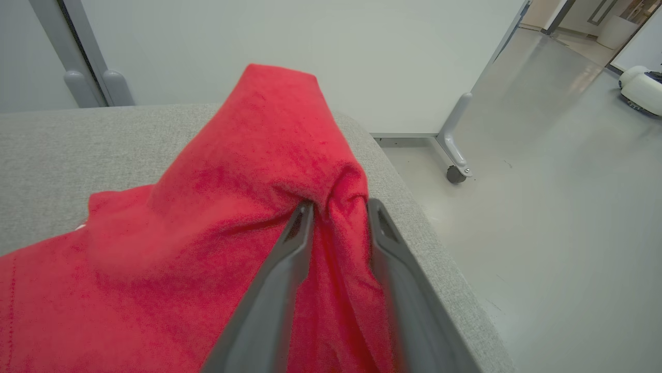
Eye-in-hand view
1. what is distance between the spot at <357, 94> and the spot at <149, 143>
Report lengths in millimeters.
About 618 mm.
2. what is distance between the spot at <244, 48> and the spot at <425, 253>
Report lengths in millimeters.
About 588 mm.
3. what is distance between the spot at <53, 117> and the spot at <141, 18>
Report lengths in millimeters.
About 374 mm.
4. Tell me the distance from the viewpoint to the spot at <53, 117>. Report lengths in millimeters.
About 239 mm.
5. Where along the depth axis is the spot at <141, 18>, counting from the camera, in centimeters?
About 48.6 cm.
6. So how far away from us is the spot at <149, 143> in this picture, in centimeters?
About 24.0 cm.
